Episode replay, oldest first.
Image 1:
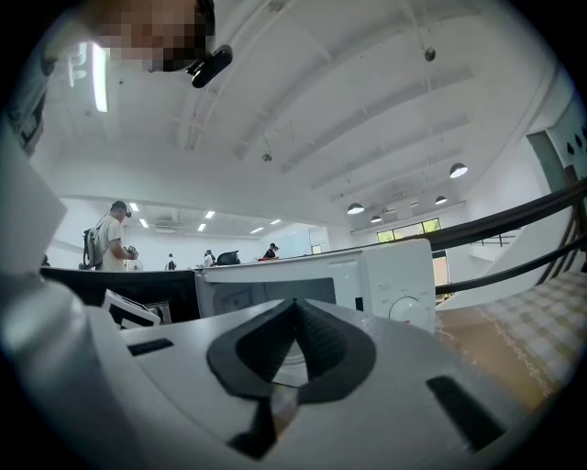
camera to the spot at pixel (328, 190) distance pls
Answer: about 529 centimetres
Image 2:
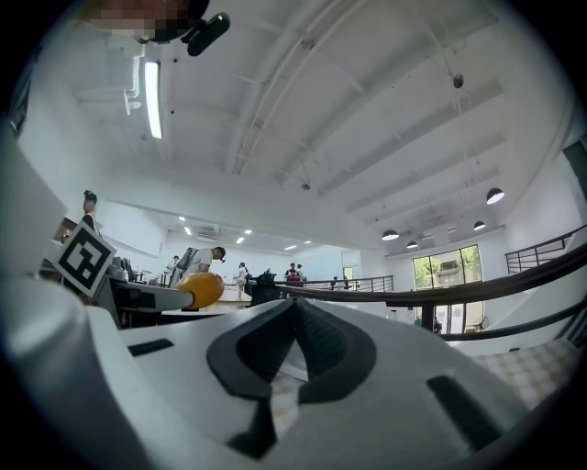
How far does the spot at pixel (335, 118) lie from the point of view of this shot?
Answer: about 203 centimetres
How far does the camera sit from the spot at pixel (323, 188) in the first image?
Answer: about 511 centimetres
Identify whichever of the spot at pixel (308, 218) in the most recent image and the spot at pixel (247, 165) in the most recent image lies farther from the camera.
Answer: the spot at pixel (308, 218) in the most recent image
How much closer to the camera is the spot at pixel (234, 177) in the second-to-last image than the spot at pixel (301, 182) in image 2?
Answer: 66 centimetres
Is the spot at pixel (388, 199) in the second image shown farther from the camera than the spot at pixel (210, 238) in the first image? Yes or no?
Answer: no
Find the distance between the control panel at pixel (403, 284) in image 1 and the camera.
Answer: about 13 centimetres
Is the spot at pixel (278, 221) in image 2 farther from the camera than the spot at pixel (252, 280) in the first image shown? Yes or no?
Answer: yes
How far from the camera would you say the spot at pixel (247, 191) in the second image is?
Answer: about 328 centimetres
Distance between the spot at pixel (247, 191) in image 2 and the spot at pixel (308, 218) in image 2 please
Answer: about 189 centimetres
